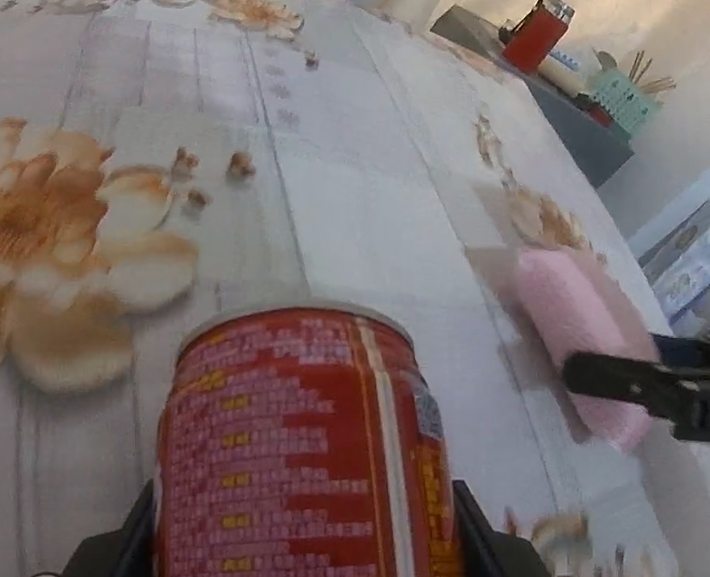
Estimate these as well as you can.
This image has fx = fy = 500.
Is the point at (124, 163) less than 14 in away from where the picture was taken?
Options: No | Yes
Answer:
Yes
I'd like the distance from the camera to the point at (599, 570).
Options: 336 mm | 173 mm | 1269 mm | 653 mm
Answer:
173 mm
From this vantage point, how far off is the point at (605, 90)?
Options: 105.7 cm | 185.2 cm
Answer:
105.7 cm
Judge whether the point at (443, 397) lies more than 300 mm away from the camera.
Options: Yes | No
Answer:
No
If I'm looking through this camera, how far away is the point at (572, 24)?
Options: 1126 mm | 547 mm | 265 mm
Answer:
1126 mm
